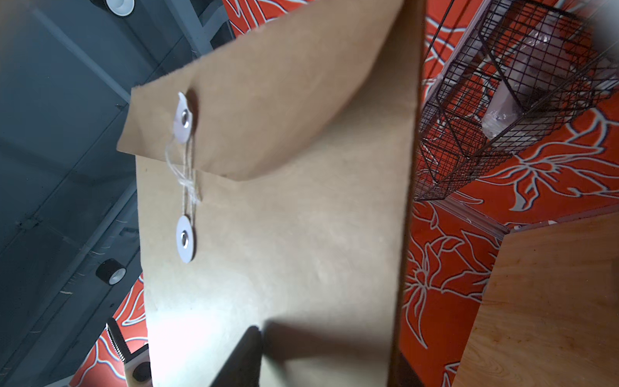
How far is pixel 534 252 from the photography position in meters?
0.616

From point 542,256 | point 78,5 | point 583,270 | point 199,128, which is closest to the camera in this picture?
point 199,128

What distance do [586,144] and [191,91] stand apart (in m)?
0.621

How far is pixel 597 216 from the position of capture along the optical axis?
50.3 cm

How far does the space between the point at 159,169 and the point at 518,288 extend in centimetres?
77.9

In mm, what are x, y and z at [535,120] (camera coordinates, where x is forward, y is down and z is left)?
(294, -79, -263)

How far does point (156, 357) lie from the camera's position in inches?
7.07

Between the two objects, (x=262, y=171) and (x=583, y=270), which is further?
(x=583, y=270)

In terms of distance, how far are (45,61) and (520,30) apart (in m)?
2.318

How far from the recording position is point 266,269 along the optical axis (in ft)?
0.305

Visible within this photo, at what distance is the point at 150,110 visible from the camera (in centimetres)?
16.0

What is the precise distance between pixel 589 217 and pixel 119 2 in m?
2.023

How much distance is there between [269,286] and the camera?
0.092 metres

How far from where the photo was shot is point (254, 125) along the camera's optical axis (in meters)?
0.086

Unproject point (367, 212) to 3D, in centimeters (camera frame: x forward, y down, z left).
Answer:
(6.4, 0.4, -1.5)

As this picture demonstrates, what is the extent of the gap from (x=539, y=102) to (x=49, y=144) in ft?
8.375

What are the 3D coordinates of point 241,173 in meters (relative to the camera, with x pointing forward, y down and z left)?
(0.097, -0.007, 0.025)

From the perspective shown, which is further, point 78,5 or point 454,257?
point 78,5

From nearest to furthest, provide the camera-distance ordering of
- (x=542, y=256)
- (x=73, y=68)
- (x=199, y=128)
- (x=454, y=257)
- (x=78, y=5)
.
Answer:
(x=199, y=128) < (x=542, y=256) < (x=454, y=257) < (x=78, y=5) < (x=73, y=68)

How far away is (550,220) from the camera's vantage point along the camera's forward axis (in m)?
0.642

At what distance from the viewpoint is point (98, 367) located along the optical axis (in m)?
0.774

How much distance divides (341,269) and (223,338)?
75 millimetres

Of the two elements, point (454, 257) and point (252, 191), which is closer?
point (252, 191)
